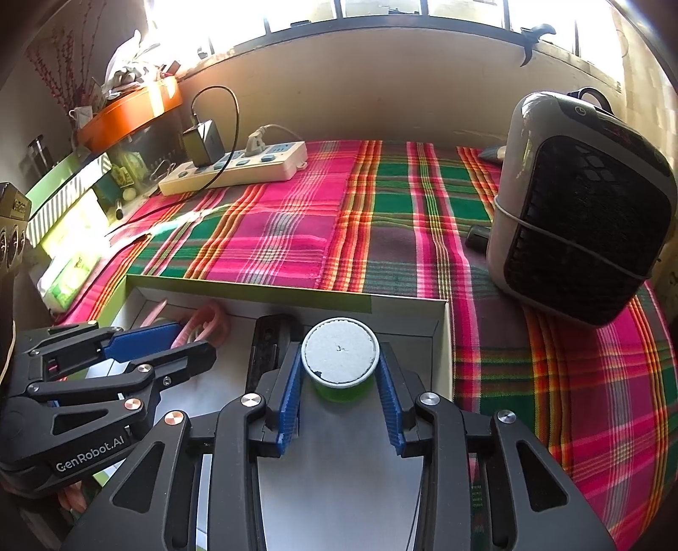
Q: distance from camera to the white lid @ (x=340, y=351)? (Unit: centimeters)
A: Around 10.8 cm.
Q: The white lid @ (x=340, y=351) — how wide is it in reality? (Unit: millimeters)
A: 33 mm or so.
